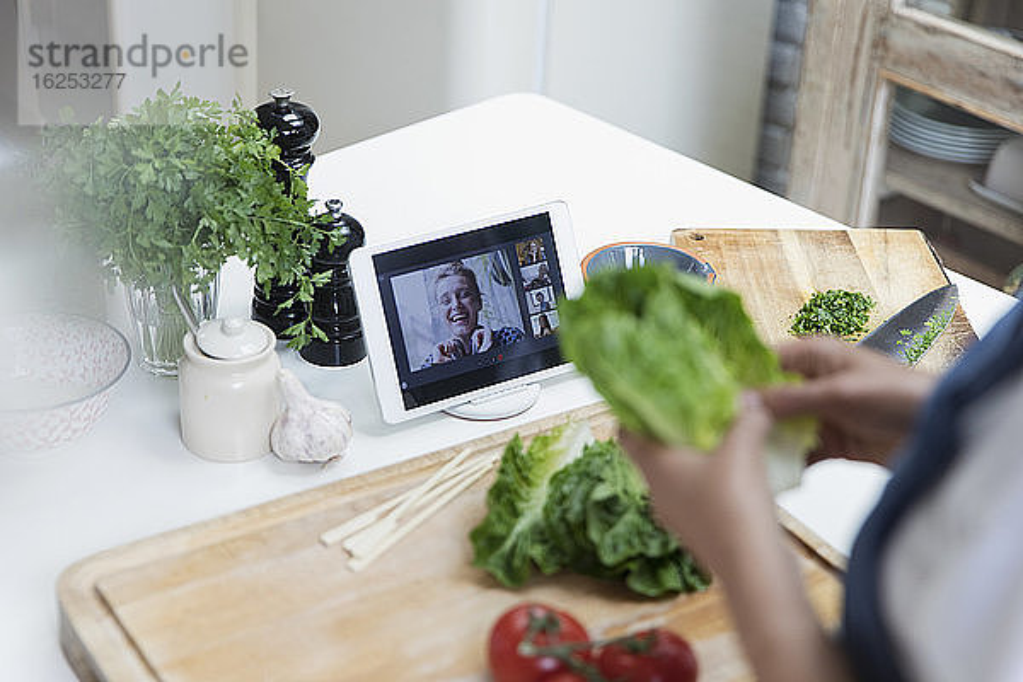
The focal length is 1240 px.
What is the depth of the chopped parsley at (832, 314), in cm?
149.0
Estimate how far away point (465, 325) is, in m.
1.321
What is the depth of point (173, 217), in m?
1.226
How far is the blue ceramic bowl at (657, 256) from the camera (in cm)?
163.2
